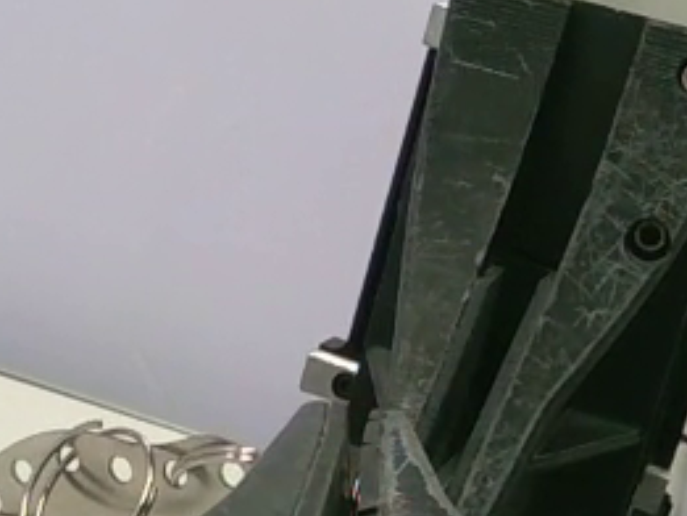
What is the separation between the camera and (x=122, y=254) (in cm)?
86.7

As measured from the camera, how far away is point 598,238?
195 millimetres

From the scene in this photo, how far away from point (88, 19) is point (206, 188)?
0.484ft

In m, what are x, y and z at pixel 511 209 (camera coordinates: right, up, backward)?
(0.033, 0.009, -0.218)

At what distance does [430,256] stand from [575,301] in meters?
0.03

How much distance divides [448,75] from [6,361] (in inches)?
30.01

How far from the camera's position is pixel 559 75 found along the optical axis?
0.707 feet

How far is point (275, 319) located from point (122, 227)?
13.4 centimetres

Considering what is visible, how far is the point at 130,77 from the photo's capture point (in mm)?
838

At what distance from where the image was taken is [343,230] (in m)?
0.82

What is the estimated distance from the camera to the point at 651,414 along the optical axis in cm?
21.1

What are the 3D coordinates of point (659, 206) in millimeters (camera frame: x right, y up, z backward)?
(55, 9, -195)

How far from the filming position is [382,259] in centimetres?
24.5

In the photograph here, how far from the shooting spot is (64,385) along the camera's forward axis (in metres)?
0.90

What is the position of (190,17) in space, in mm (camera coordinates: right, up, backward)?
(-107, 170, -819)

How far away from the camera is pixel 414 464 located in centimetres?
11.9
